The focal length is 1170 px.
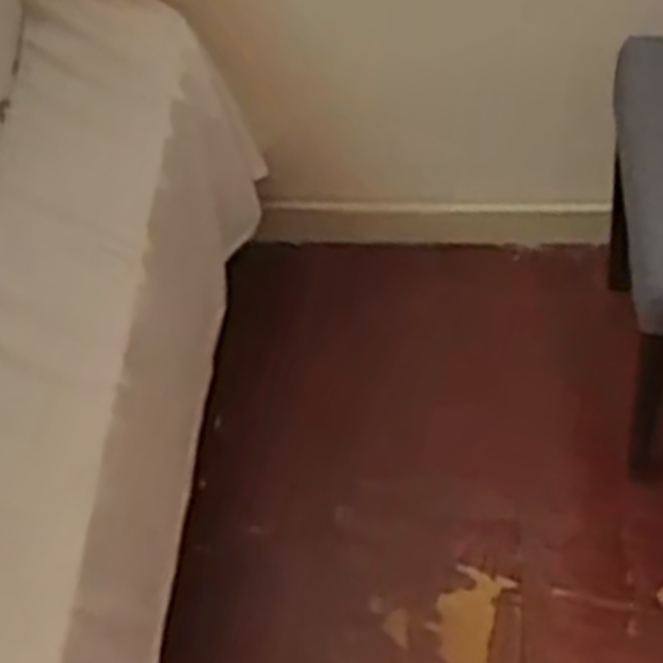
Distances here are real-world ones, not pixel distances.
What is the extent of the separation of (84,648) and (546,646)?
0.63 metres

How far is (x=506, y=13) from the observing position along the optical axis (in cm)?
185.3

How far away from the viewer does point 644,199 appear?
4.557 ft

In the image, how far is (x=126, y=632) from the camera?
1.18 metres

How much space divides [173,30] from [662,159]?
0.69 metres

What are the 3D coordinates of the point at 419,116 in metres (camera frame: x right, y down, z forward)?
(0.145, -0.339, 1.932)

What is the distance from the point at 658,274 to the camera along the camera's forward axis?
134.8cm

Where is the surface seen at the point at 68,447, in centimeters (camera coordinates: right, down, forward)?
(-26.4, 12.1, 123.0)

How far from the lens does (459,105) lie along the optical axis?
193.2cm

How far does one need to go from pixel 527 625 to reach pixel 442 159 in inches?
32.58

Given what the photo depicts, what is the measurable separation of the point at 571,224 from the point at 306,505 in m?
0.70

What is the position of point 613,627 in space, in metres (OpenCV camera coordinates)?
(0.366, 0.384, 1.463)

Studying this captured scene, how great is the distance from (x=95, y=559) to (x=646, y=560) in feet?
2.45

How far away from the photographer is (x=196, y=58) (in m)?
1.72

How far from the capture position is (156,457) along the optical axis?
4.317 feet

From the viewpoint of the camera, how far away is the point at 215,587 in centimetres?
155.2

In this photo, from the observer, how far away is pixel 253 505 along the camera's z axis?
64.46 inches
